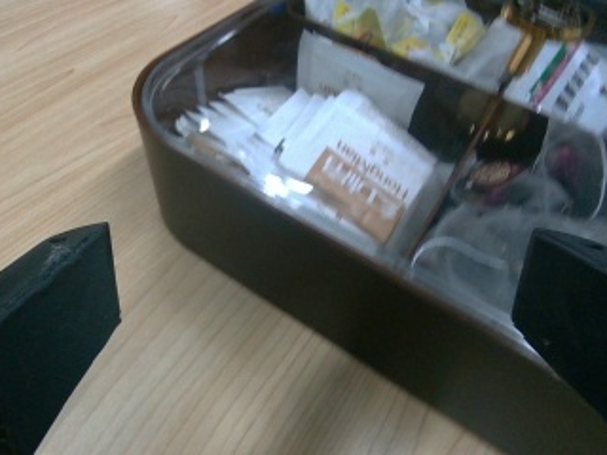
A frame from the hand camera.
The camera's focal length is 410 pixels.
Compared to the tray near (274,260), how much farther from the lens is the surface at (391,218), in centimetres?
~2.8cm
Depth check: which is nearer the camera, the surface at (177,25) or the surface at (422,313)?
the surface at (422,313)
What is the range offset of the surface at (86,127) behind the surface at (505,129), in centimetres?
~3.5cm
How far into the scene is the surface at (325,33), counting from the camera, in centimetres?
~21.5cm
Tell me how far into the scene the surface at (29,209) sits, measured from the camera. I need it in centimetres.
~19.1cm
